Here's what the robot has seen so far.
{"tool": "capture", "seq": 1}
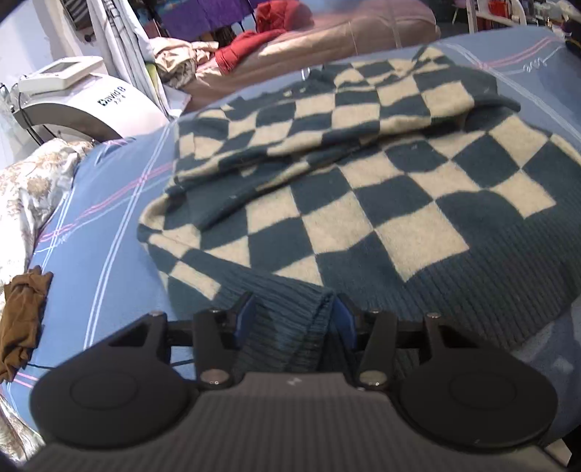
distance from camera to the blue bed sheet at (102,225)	36.8 centimetres.
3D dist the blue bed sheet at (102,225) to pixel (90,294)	14.5 centimetres.
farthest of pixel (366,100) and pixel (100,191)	Pixel (100,191).
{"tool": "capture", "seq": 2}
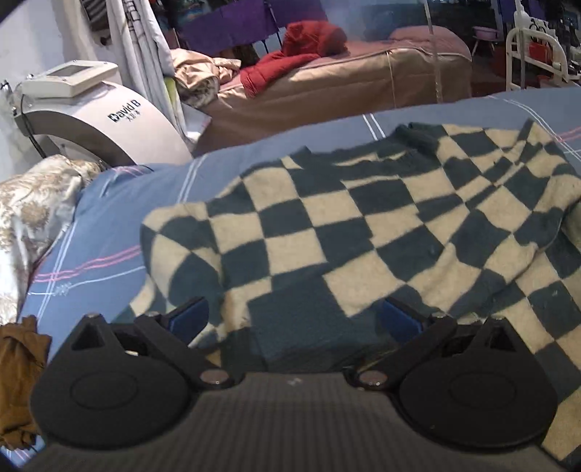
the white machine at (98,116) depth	59.2 centimetres.
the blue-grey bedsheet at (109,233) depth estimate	39.6 centimetres.
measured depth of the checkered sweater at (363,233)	24.3 centimetres.
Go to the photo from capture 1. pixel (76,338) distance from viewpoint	22.8 centimetres.
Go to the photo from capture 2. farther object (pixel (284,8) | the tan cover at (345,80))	Pixel (284,8).
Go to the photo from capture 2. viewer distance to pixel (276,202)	29.5 centimetres.
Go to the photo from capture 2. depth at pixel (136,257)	32.8 centimetres.
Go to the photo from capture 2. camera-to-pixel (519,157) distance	23.3 centimetres.
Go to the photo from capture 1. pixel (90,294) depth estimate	27.0 centimetres.
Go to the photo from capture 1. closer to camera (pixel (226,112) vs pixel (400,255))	Pixel (400,255).
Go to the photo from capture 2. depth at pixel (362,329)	18.0 centimetres.
